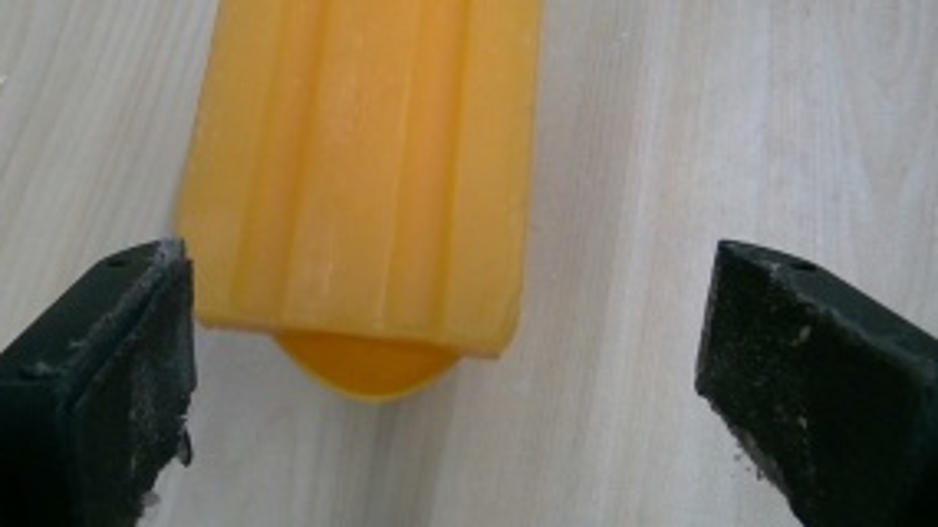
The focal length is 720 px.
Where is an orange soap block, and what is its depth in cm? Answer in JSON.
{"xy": [357, 179], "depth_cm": 14.2}
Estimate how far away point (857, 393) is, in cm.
7.1
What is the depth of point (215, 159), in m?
0.146
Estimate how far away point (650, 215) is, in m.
0.223
